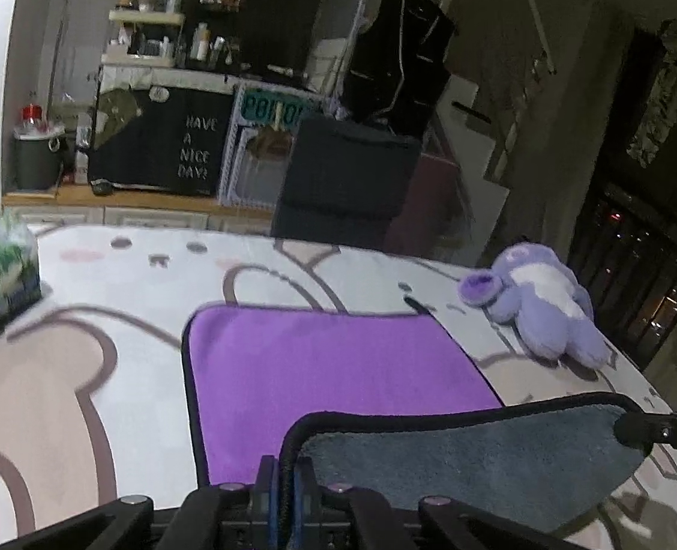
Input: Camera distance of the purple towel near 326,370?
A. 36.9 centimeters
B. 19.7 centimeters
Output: A
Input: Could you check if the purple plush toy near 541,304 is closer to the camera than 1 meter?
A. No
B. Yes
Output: B
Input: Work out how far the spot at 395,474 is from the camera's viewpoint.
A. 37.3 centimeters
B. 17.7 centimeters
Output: B
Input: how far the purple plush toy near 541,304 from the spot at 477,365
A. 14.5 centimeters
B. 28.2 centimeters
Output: A
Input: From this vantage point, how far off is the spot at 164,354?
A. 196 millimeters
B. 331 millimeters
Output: B
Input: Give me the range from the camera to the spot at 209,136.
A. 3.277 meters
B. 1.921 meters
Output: B
